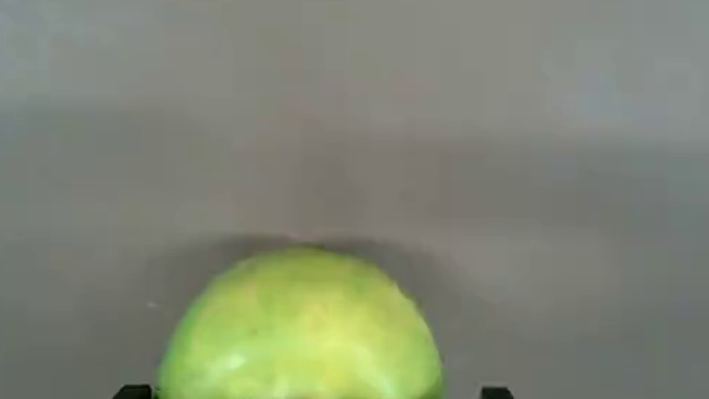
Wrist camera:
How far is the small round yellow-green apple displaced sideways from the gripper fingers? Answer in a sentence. I'd say 0.3 centimetres left.
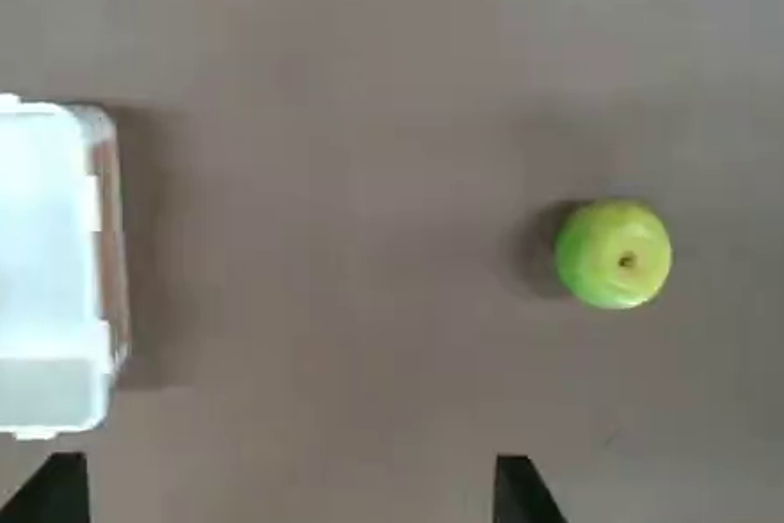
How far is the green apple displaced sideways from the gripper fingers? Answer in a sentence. I'd say 20.3 centimetres right.
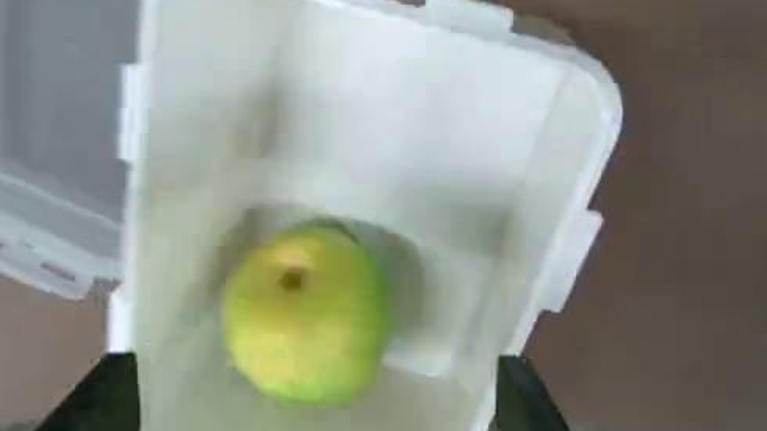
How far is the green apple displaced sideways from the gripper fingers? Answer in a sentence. I'd say 1.4 centimetres left.
